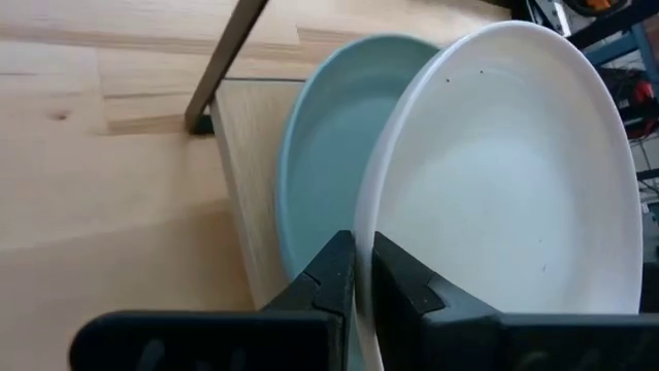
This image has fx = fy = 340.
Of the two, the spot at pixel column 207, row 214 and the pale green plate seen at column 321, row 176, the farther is the spot at pixel column 207, row 214.
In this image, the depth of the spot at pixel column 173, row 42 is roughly 17.3 centimetres.
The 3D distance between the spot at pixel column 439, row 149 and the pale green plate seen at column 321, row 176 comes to 4.9 centimetres.
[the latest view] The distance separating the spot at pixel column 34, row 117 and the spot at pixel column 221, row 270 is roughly 10.1 centimetres.
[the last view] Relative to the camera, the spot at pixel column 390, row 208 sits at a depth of 11.7 centimetres.
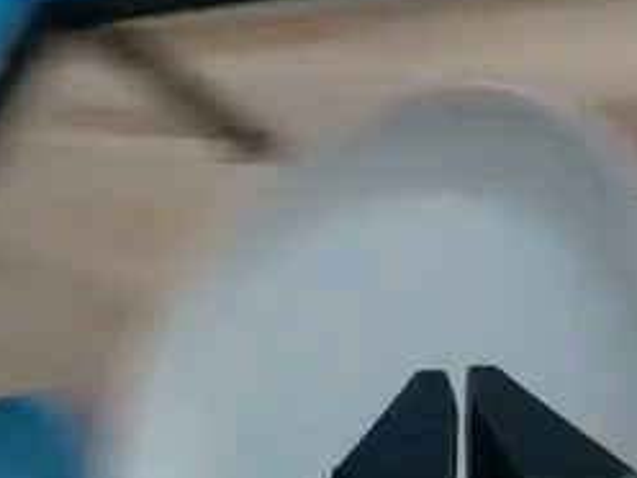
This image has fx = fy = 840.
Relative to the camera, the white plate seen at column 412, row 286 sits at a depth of 26.5 centimetres.
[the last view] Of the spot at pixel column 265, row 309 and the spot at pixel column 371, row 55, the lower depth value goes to the spot at pixel column 265, row 309.
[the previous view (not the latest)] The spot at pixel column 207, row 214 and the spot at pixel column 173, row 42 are 9.2 centimetres apart.
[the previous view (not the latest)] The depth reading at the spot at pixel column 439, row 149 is 12.9 centimetres.
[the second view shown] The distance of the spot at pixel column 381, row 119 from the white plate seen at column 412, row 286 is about 5.7 centimetres.
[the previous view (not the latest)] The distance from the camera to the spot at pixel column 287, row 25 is 21.3 centimetres.
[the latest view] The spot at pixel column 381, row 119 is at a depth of 27.6 centimetres.
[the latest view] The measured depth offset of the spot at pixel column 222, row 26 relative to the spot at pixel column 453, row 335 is 29.8 centimetres.
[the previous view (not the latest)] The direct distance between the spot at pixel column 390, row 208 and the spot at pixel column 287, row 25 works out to 15.4 centimetres.
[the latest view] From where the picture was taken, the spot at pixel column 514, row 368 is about 22.2 centimetres away.
